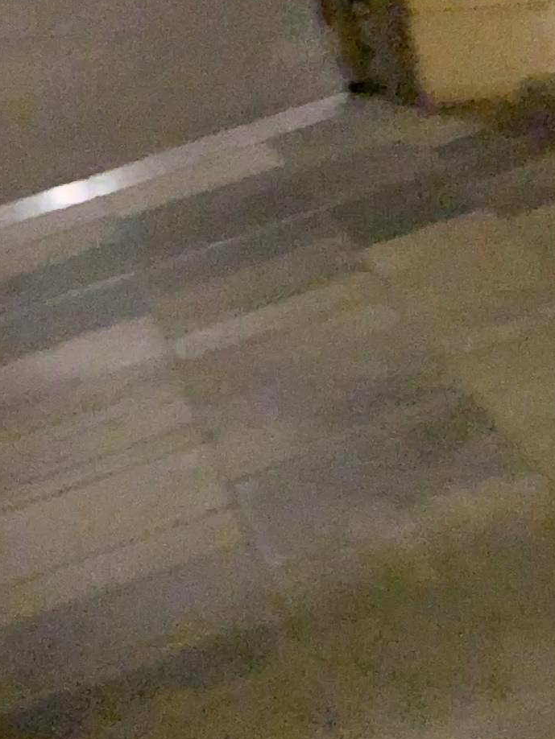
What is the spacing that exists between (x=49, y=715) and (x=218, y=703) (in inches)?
9.6

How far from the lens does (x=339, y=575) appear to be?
6.17ft

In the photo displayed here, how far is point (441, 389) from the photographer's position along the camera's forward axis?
222 cm

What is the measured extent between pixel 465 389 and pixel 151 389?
62 centimetres

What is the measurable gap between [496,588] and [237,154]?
73.2 inches

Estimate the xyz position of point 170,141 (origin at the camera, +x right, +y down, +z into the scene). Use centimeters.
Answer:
(-30, -64, 357)

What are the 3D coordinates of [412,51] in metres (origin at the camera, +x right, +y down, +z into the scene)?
(0.34, -0.81, 3.27)

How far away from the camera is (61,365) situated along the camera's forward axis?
8.58ft

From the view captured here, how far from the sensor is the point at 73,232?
3191 millimetres

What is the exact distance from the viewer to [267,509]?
2.05 meters

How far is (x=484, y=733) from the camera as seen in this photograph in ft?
5.17

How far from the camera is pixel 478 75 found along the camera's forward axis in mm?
3219

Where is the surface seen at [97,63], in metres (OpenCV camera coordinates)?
(-0.61, -1.03, 4.33)

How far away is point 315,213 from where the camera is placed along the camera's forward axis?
9.65ft

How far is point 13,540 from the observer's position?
7.02 ft
